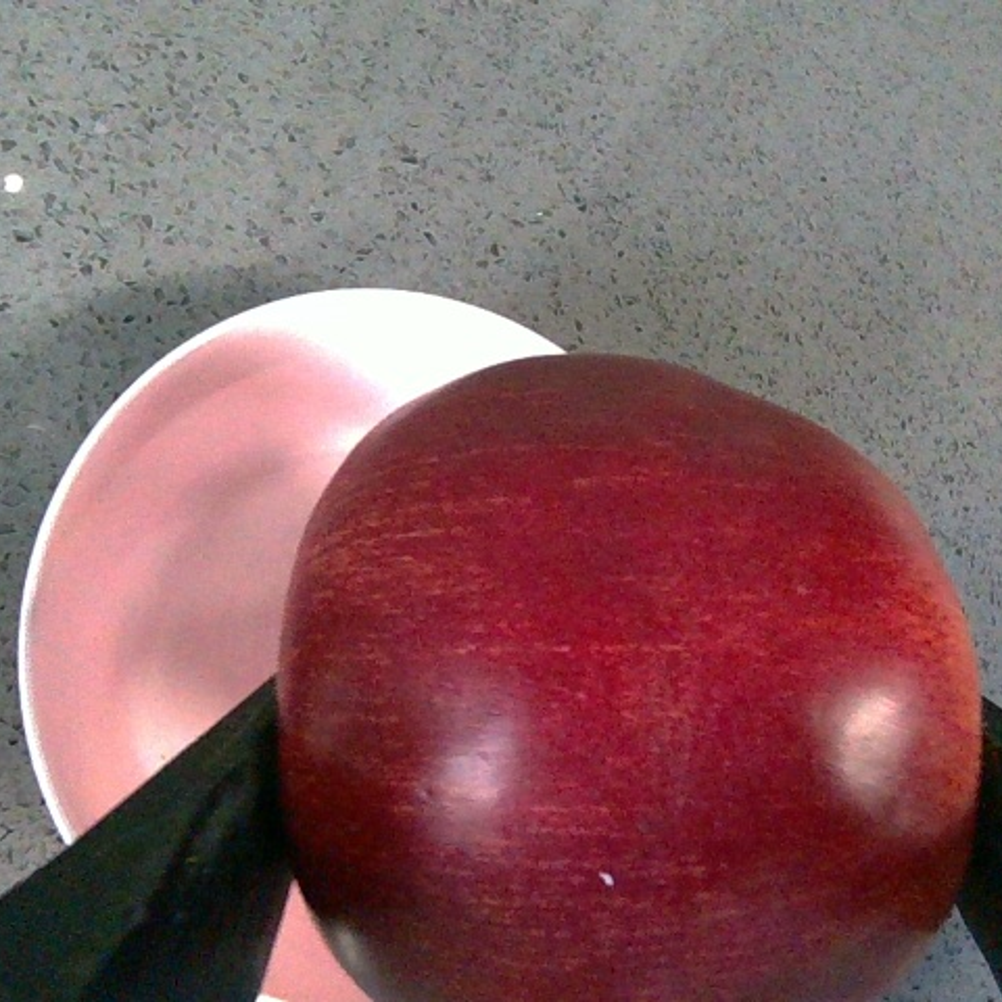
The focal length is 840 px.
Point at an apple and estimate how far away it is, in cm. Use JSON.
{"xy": [625, 627], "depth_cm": 6.9}
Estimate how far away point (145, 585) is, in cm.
14.8
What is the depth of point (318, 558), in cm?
8.2
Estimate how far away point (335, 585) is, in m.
0.078
